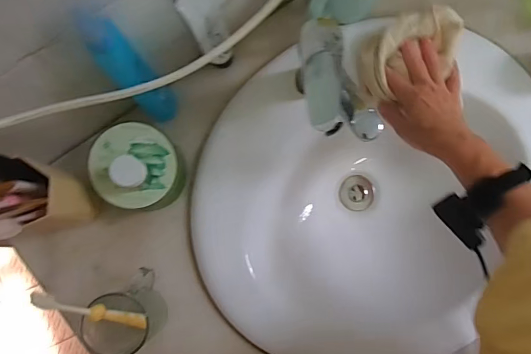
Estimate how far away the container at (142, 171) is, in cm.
47.4
